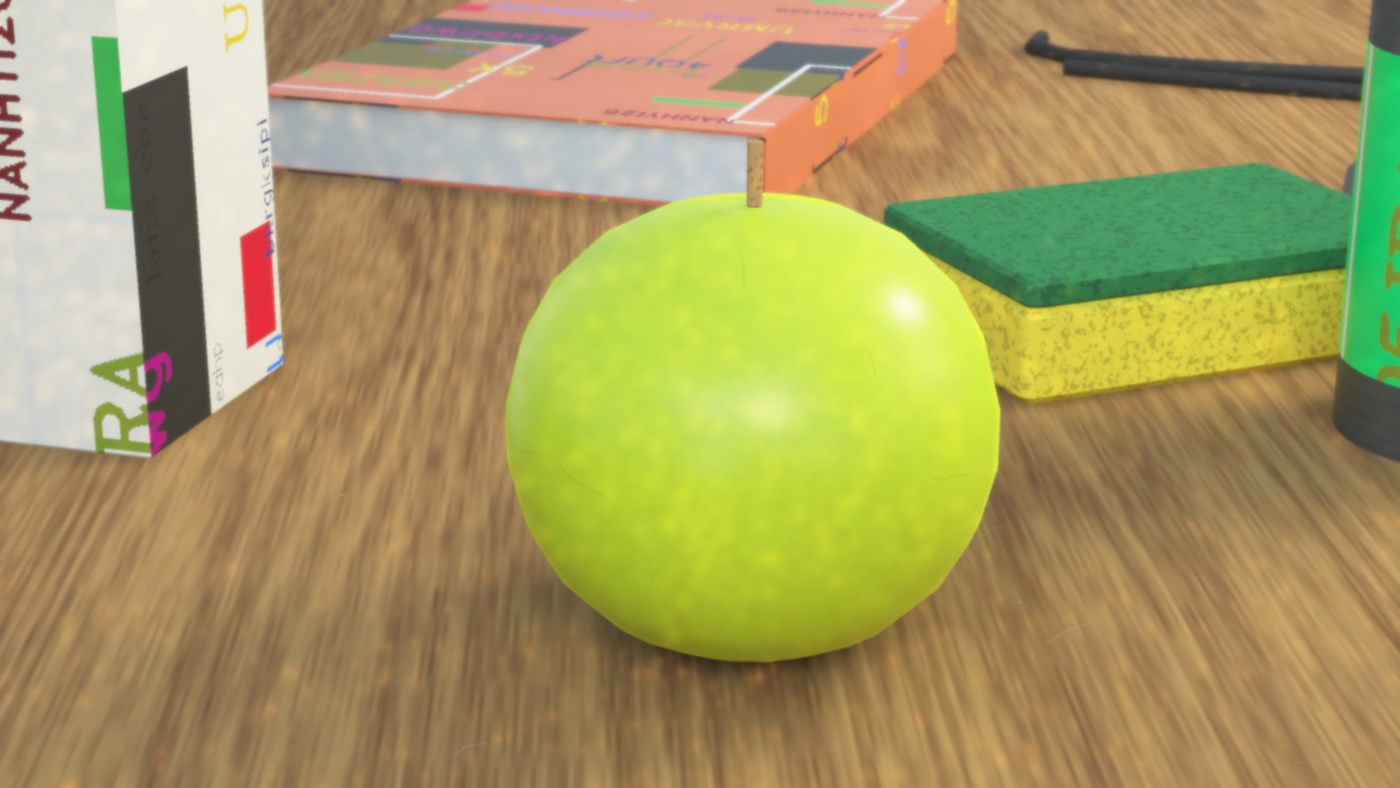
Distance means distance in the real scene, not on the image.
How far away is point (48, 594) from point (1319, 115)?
0.47 m

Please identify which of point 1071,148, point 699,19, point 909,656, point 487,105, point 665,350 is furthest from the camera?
point 699,19

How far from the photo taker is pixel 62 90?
1.470 feet

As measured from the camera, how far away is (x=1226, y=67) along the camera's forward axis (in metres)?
0.80

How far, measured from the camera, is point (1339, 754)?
1.171 feet

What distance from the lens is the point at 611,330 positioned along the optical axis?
1.168ft

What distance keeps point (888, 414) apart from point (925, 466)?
10 mm

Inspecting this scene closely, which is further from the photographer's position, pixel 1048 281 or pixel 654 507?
pixel 1048 281

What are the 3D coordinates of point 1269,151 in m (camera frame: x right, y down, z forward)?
(0.166, -0.071, 0.706)

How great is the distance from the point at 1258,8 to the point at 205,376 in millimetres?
551

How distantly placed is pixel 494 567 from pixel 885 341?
0.327 ft

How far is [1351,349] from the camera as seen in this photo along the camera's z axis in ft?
1.56

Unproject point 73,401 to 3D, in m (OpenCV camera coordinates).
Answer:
(-0.121, 0.001, 0.469)

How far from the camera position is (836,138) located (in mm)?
698

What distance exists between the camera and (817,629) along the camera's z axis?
0.36 metres

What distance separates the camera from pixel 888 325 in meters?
0.35

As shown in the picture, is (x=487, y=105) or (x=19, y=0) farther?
(x=487, y=105)
